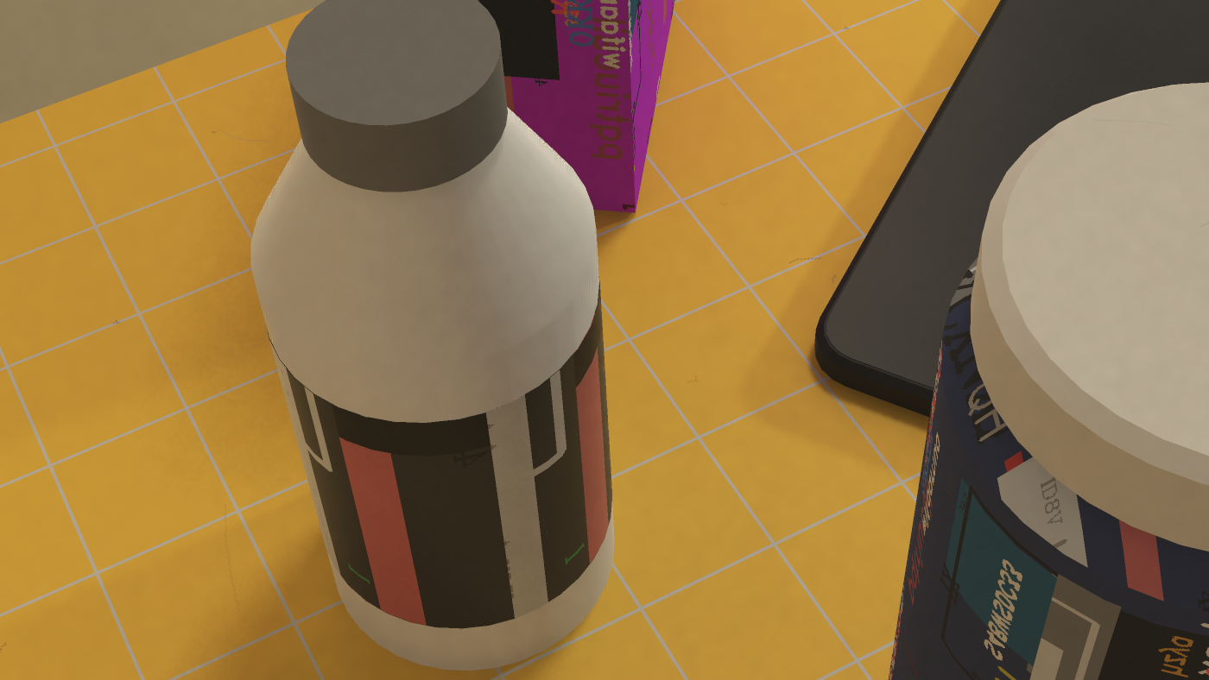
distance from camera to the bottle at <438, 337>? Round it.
Close to 28cm.
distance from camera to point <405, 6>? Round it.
Close to 27cm.
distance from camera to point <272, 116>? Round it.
Close to 44cm.
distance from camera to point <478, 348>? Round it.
Close to 28cm.
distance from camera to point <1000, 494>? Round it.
Close to 21cm.
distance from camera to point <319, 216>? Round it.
Close to 28cm.
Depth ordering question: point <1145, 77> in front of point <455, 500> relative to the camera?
No.
